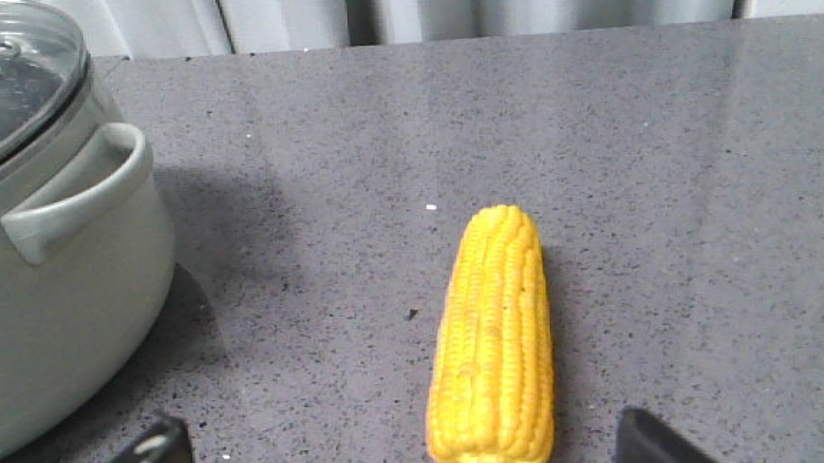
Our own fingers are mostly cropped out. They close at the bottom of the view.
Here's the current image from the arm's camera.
gripper lateral delta to the corn at (491,389) (metres; count right as positive): +0.04
remaining gripper advance to the pot at (55,238) (metres): 0.18
gripper lateral delta to the pot at (55,238) (metres; use signs: + is right): -0.14
gripper advance to level with the corn at (491,389) (metres): 0.14
